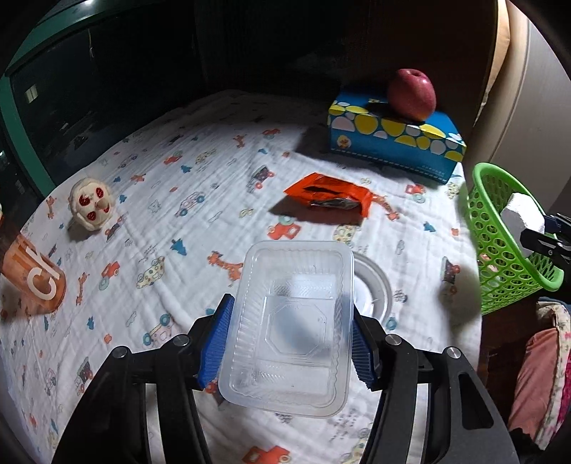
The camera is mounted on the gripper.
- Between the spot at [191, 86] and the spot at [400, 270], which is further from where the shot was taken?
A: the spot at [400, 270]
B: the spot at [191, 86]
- B
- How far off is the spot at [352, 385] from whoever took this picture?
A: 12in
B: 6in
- B
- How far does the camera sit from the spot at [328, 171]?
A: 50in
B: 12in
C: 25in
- B
